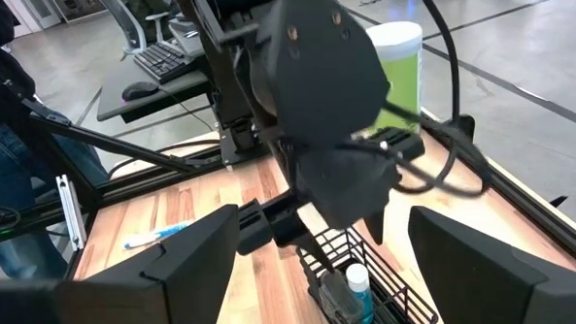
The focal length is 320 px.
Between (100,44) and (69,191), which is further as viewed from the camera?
(100,44)

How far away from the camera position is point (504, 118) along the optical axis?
6.527 feet

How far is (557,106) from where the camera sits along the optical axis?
1968 mm

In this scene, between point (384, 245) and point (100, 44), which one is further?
point (100, 44)

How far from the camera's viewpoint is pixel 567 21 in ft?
9.26

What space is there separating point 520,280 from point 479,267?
0.037ft

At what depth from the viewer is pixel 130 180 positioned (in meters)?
0.73

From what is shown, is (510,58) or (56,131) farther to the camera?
(510,58)

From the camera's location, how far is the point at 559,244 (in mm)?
402

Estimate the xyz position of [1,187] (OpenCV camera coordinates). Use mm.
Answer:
(-626, 56, 697)

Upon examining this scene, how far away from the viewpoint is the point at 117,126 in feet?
9.78

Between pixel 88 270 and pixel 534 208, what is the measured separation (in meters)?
0.73

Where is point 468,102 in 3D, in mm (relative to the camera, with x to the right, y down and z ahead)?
(1290, -427, 2217)

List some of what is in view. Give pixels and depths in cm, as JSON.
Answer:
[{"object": "caddy", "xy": [357, 289], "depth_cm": 32.6}]

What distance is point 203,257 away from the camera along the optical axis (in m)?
0.08

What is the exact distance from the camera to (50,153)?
0.61 metres

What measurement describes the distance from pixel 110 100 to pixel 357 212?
1059mm

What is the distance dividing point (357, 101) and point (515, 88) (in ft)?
8.70
